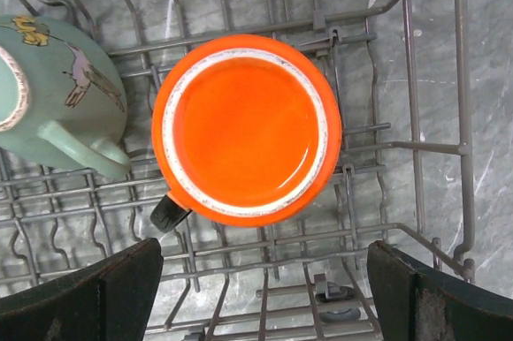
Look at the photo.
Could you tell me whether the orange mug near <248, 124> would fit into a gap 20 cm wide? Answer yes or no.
yes
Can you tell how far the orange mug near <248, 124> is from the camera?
14.7 cm.
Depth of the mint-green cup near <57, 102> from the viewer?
I'd estimate 17.8 cm.
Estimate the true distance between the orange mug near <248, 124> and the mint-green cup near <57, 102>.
About 10.8 cm apart.
